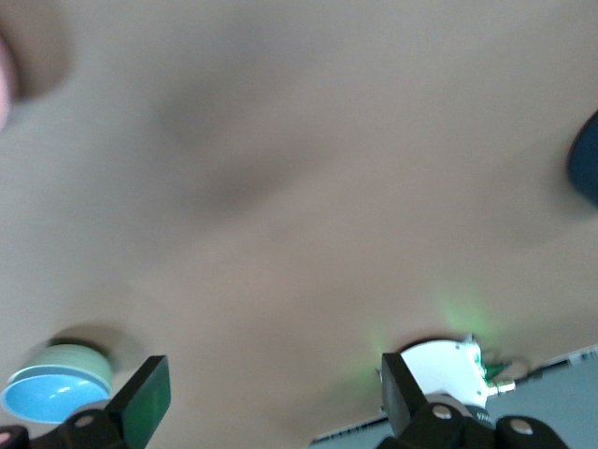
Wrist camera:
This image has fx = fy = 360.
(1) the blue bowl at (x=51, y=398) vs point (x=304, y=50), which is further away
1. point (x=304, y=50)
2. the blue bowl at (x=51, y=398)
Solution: 2
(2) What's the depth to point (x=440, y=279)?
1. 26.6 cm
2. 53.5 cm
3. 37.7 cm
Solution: 2
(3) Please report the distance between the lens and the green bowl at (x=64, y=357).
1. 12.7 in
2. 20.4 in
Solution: 2
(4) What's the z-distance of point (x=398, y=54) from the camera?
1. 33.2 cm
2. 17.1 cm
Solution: 1
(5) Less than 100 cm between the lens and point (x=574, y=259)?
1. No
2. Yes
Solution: 2
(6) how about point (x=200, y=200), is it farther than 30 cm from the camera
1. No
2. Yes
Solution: 2
